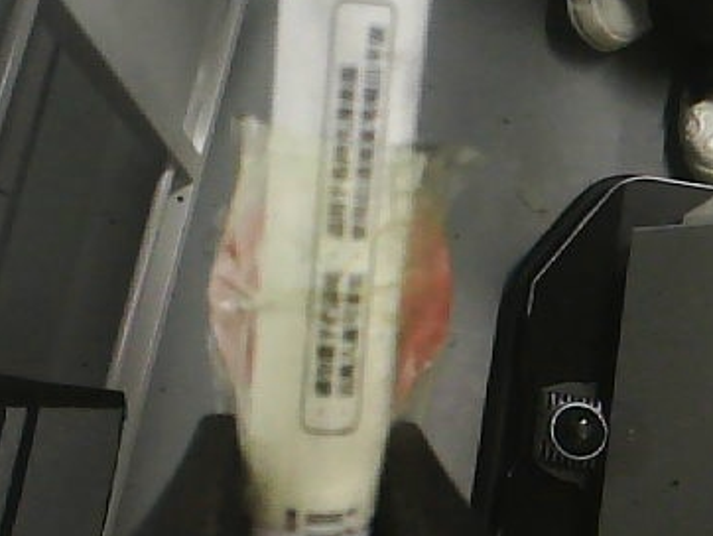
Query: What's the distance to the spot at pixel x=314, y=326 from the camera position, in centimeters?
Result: 9.4 cm
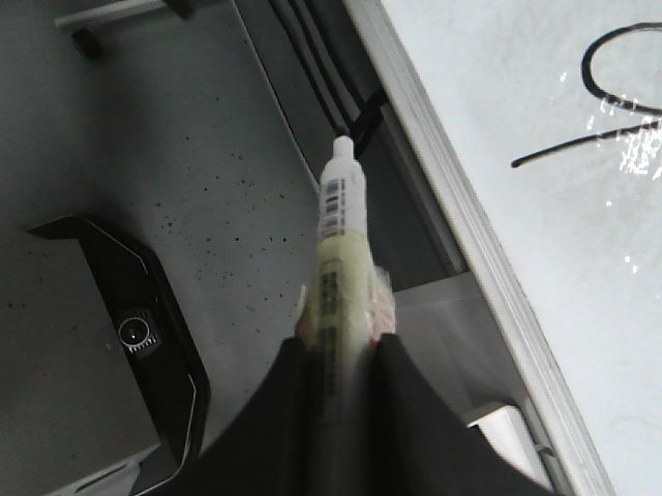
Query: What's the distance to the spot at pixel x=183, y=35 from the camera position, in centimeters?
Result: 116.7 cm
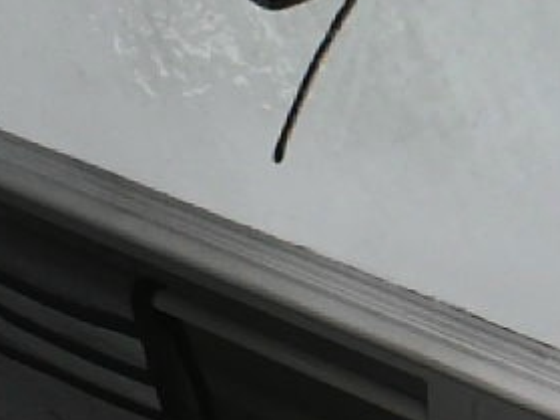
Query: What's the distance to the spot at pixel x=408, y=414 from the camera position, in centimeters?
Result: 41.7 cm
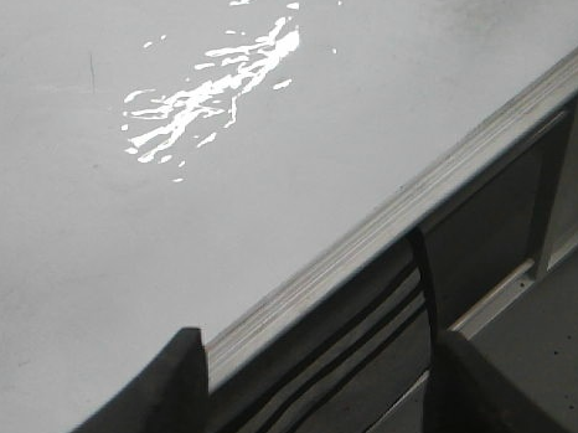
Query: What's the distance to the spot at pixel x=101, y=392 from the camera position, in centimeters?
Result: 27.3 cm
